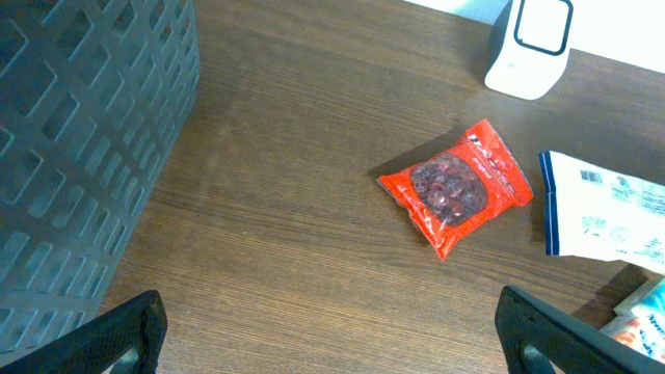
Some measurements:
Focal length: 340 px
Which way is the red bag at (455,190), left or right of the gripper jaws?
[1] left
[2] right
[2]
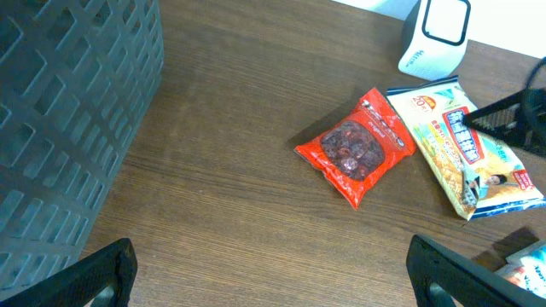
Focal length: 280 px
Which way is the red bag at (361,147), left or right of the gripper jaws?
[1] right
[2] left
[1]
